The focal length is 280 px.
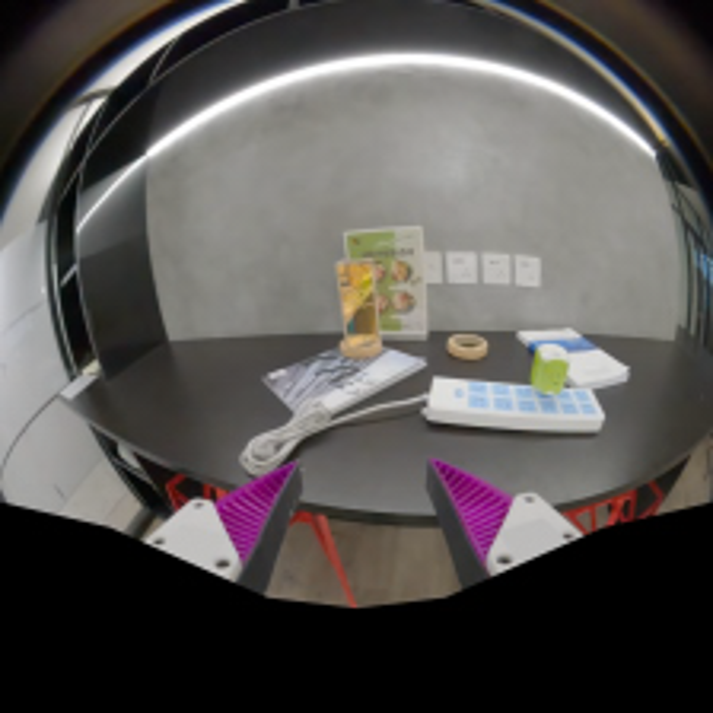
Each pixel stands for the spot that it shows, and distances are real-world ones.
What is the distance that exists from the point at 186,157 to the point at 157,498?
177.4 cm

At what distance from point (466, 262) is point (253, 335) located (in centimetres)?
74.0

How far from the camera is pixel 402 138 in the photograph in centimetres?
59.0

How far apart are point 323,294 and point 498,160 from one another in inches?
26.57

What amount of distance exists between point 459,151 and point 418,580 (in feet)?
5.16

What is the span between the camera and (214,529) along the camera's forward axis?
76 millimetres

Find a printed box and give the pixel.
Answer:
(383,294)

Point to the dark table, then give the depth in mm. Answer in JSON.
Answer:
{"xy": [224, 409], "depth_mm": 525}

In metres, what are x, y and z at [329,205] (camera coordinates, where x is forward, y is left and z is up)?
(0.718, 0.080, 0.433)

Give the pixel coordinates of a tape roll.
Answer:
(469, 345)

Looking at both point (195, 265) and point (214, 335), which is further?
point (214, 335)

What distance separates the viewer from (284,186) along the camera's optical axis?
0.71 meters

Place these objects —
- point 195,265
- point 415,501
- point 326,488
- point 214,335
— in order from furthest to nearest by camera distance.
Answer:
point 214,335 → point 195,265 → point 326,488 → point 415,501

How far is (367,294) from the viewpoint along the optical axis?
0.63 metres

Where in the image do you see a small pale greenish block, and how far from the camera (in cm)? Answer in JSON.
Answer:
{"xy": [549, 374], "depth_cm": 35.7}

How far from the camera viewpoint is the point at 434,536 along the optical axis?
3.591 ft

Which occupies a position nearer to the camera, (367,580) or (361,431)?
(361,431)

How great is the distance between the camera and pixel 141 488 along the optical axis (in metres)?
1.07

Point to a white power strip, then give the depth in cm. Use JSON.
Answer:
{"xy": [510, 405], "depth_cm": 38.9}

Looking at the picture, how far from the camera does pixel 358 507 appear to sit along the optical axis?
30.2 centimetres

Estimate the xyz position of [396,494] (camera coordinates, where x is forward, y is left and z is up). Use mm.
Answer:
(313, -49, -173)

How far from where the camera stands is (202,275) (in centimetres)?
89.5

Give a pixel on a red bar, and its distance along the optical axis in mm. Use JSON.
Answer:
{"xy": [332, 558], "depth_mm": 715}
